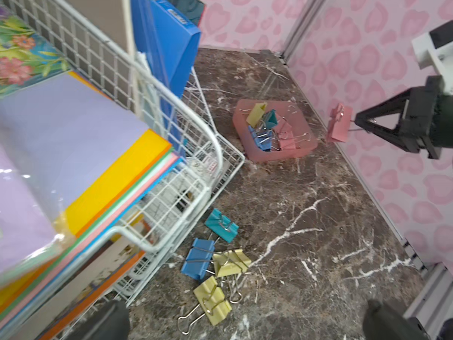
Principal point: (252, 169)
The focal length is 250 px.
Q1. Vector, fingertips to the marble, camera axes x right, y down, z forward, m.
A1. (0.148, 0.088, 0.389)

